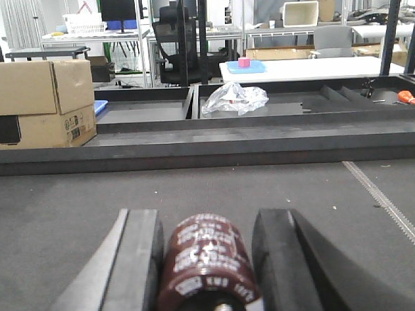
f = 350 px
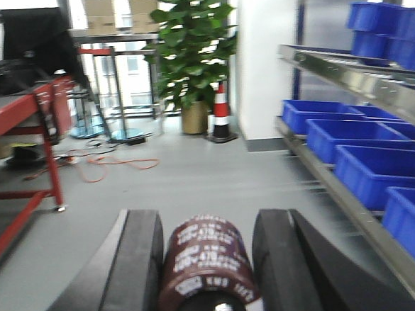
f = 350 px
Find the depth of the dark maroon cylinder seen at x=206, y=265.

around 95 mm

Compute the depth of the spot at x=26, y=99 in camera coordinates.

around 1682 mm

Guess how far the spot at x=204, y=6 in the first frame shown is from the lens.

around 1999 mm

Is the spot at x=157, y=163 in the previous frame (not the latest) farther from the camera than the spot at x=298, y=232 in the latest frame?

yep

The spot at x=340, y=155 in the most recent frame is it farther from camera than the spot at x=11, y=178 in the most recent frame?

nope

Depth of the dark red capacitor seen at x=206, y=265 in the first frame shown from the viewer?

around 94 mm

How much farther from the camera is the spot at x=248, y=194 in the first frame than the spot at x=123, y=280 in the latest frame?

719 mm

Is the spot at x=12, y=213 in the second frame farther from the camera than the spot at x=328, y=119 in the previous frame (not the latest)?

yep

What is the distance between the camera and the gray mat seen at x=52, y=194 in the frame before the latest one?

around 846 mm

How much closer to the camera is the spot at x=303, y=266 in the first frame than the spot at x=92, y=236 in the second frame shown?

1832 mm

